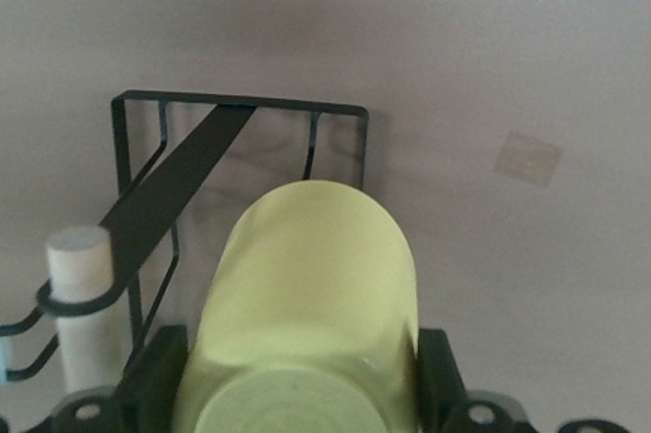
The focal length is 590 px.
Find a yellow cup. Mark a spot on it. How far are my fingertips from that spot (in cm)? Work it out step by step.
Where the fingertips would meet: pixel (305, 356), depth ≈ 16.4 cm
Yellow cup: pixel (306, 345), depth ≈ 13.1 cm
Ahead = object depth − fingertip depth = 13.1 − 16.4 = -3.3 cm
Right of the fingertips ≈ 0.2 cm
Down from the fingertips ≈ -1.4 cm
Total distance = √(ahead² + right² + down²) = √((-3.3)² + 0.2² + (-1.4)²) = 3.6 cm
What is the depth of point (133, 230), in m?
0.16
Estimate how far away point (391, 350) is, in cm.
13.8
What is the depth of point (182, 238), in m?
0.33
